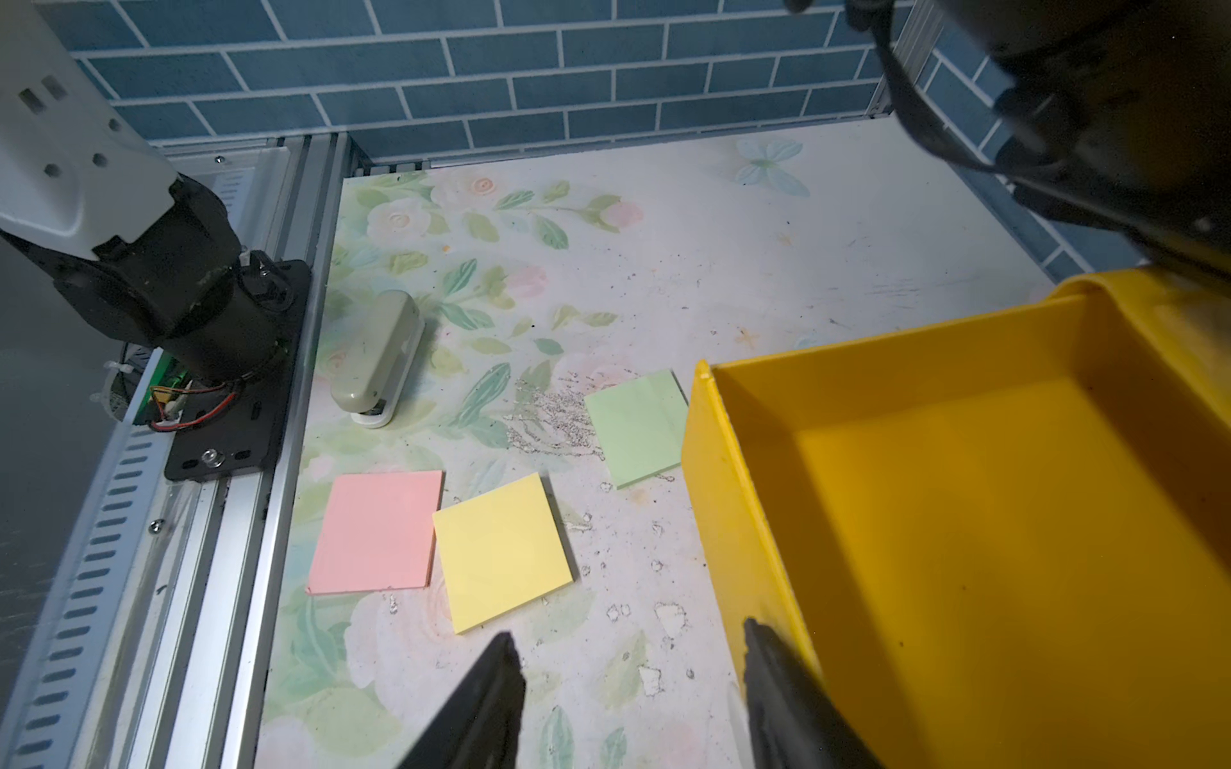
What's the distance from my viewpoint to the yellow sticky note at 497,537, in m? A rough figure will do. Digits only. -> 0.30
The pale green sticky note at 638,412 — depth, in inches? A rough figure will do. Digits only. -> 14
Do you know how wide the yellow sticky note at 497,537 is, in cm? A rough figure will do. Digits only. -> 8
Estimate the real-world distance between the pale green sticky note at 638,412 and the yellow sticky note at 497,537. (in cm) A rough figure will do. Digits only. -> 14
